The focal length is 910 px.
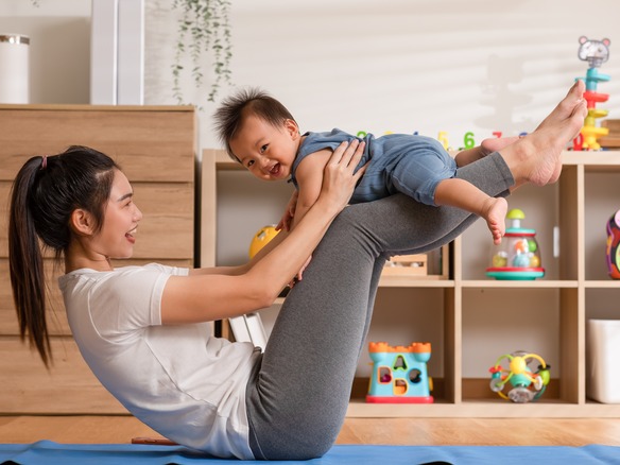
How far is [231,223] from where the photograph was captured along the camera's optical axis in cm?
383

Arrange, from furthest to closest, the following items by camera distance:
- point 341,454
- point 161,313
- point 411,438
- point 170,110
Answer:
point 170,110 → point 411,438 → point 341,454 → point 161,313

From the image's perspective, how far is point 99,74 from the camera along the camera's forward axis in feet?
11.4

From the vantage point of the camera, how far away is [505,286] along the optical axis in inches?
139

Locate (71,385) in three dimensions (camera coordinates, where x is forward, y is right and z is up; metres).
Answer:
(3.35, -0.88, -0.57)

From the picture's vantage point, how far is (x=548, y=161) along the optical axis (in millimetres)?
1797

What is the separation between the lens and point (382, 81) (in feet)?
12.6

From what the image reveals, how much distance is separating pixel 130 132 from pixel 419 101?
1233mm

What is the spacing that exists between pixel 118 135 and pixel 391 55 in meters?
1.22

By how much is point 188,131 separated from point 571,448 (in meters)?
1.97

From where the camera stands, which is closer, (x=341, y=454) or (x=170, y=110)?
(x=341, y=454)

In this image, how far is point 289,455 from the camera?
1690 millimetres

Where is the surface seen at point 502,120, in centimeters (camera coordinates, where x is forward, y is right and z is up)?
(383, 81, 47)

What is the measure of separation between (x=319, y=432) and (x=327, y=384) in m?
0.10

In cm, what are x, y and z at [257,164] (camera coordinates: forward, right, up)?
(203, -12, 15)

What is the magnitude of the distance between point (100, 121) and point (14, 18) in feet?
2.52

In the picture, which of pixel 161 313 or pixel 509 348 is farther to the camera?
pixel 509 348

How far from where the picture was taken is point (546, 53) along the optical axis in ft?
12.7

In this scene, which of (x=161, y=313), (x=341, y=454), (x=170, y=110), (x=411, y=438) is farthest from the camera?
(x=170, y=110)

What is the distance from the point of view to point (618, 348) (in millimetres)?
3511

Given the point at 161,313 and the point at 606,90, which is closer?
the point at 161,313

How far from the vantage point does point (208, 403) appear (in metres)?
1.63

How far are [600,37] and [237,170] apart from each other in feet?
5.39
